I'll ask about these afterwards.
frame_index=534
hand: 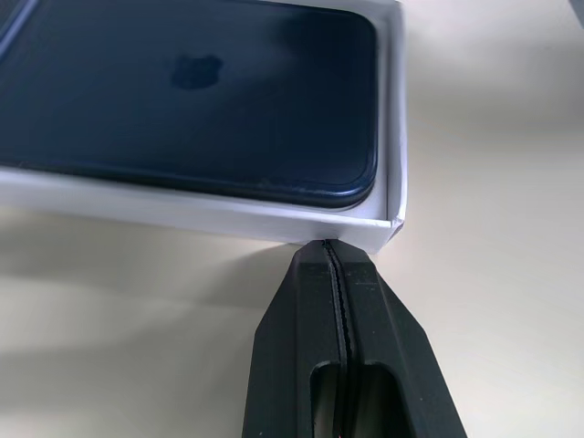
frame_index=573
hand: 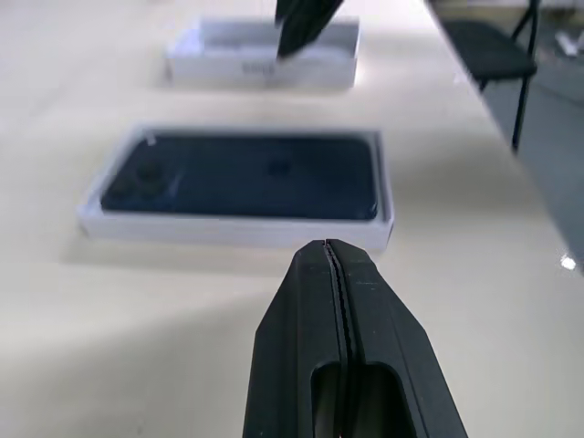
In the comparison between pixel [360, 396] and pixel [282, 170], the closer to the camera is pixel [360, 396].
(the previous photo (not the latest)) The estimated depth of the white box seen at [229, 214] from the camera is 3.7 in.
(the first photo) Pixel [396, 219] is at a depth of 3.7 in.
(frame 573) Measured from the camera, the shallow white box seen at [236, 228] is 7.4 in away.
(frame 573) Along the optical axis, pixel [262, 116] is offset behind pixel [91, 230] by 3.0 in.
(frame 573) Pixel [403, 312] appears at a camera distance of 2.7 in.
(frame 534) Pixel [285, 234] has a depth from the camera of 3.9 in.
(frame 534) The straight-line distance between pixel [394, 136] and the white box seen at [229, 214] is 2.2 in.
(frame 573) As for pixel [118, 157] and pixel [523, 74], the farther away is pixel [523, 74].
